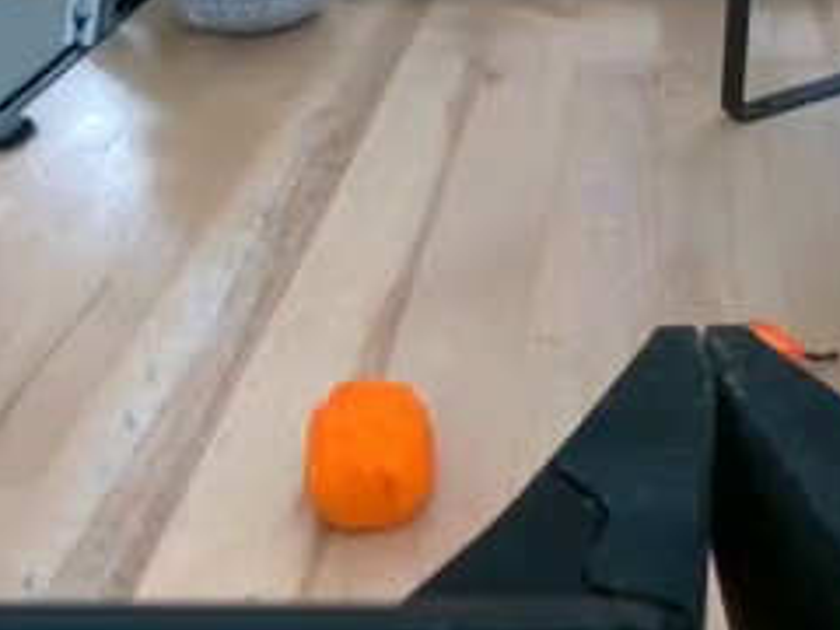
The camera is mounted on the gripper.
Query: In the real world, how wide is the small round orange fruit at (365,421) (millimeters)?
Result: 35 mm
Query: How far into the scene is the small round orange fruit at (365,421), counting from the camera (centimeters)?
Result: 31.6 cm
